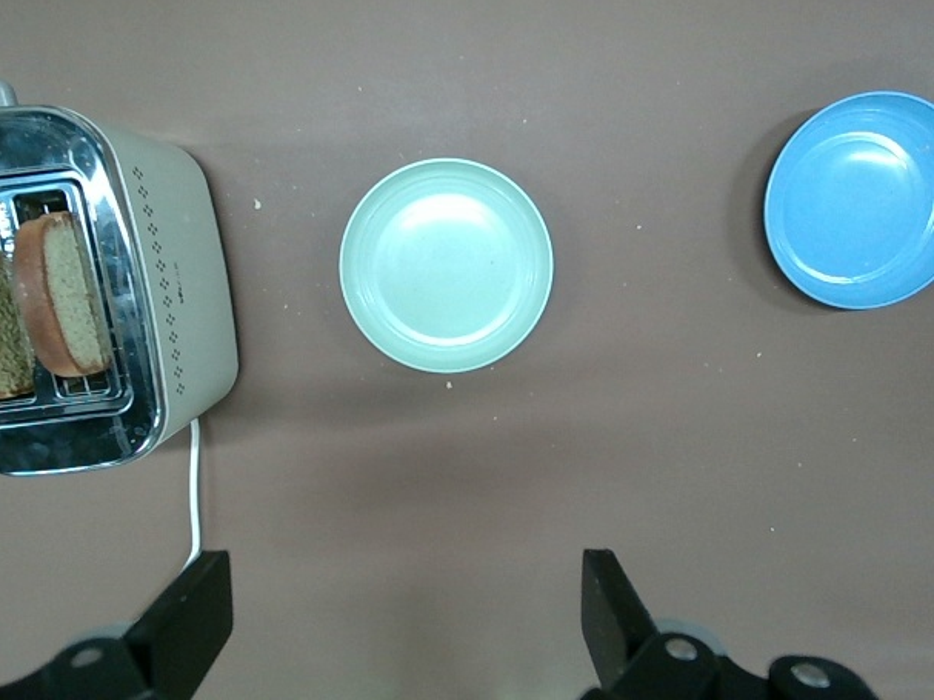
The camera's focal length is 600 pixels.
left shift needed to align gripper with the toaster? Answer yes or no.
yes
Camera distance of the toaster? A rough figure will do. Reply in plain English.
The distance between the lens and the toaster is 0.38 m.
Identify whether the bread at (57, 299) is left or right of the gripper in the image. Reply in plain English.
In the photo, the bread at (57, 299) is found to the left of the gripper.
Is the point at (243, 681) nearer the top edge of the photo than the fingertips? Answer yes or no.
No.
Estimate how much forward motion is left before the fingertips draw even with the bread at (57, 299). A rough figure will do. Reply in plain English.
Projected onto the approach axis, the distance from the fingertips to the bread at (57, 299) comes to 0.20 m.
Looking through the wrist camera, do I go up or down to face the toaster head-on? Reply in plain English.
As shown by the wrist cam, the gripper reaches the toaster in aim by moving up.
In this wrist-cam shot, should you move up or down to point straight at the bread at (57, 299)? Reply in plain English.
In the camera picture, the jaws need to travel toward the bread at (57, 299) by going up.
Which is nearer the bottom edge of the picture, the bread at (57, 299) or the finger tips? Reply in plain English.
The finger tips are nearer the bottom of the picture than the bread at (57, 299).
